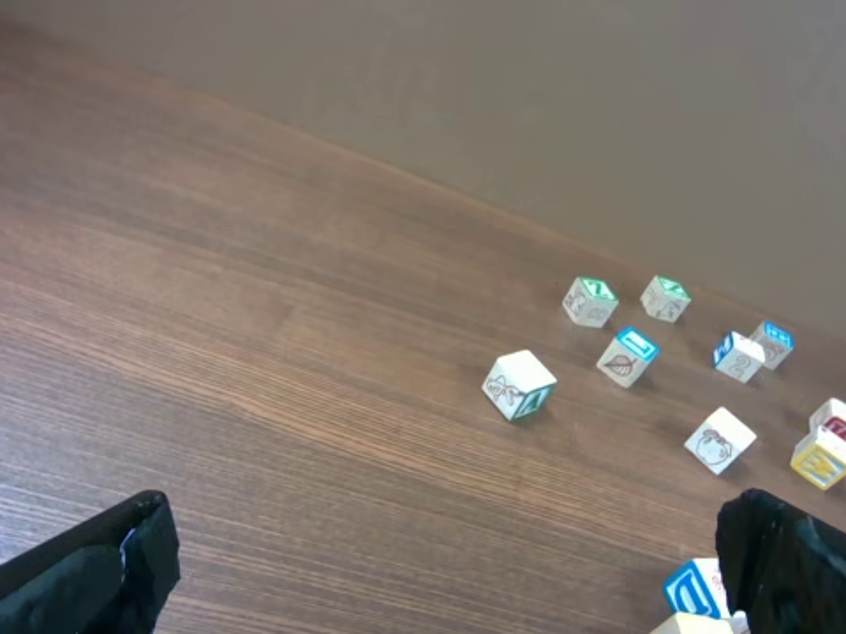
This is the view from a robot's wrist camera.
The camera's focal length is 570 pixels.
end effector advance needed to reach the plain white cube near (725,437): 244 mm.
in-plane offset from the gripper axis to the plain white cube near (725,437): Right by 183 mm; down by 173 mm.
